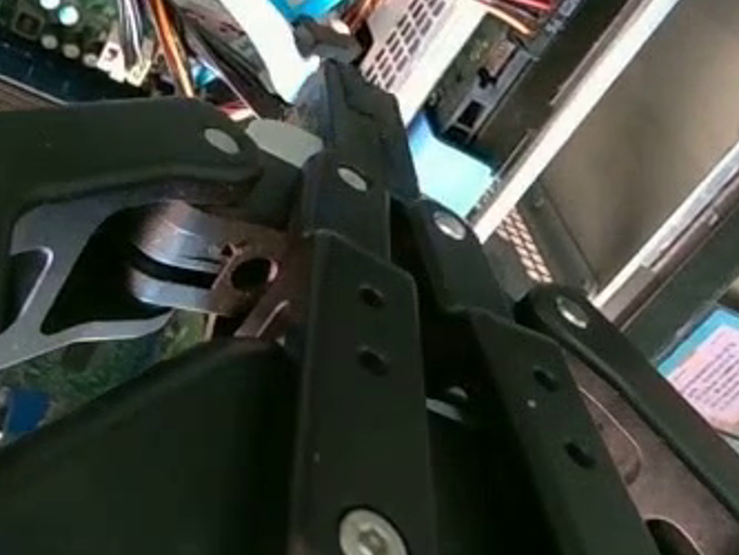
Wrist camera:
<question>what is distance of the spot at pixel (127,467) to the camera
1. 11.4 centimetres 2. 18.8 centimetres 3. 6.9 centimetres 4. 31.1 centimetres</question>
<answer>3.</answer>
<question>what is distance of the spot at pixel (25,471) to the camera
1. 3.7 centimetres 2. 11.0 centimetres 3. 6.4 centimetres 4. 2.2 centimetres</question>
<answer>3.</answer>
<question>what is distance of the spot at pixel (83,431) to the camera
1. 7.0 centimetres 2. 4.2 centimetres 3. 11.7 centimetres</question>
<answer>1.</answer>
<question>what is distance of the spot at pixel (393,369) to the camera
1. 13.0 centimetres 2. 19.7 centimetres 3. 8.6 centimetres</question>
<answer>3.</answer>
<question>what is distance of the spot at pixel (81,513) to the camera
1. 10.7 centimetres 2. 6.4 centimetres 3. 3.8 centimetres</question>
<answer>2.</answer>
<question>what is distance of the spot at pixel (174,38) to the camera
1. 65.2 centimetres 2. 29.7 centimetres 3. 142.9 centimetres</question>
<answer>2.</answer>
